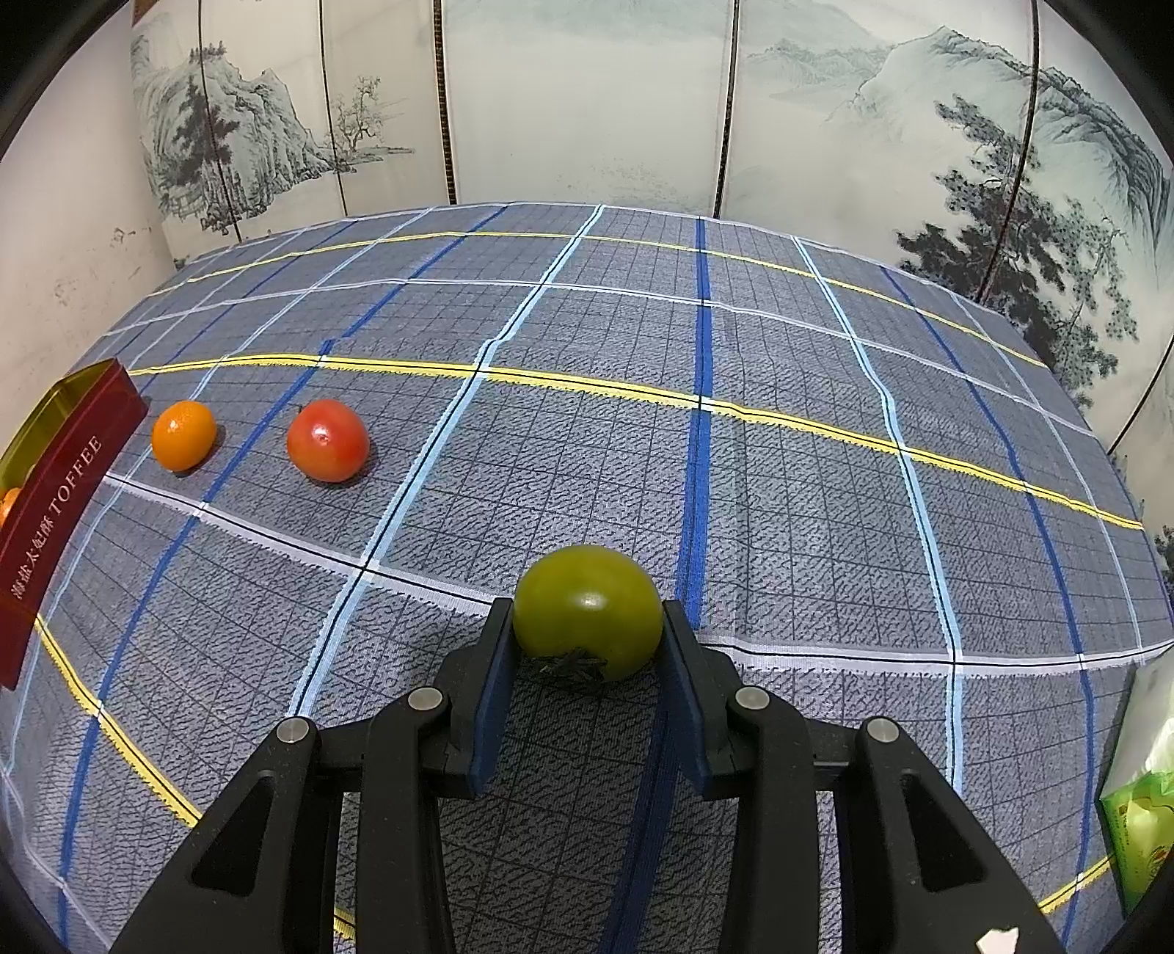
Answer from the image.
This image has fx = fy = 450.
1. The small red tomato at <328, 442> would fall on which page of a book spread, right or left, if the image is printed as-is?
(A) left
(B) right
(A)
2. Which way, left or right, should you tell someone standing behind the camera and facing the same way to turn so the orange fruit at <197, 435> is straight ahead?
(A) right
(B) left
(B)
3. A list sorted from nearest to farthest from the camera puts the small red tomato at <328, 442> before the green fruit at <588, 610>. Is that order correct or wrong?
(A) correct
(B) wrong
(B)
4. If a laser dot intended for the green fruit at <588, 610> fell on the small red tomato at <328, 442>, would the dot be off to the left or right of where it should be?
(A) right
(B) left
(B)
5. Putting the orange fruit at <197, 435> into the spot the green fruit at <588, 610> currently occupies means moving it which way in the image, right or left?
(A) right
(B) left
(A)
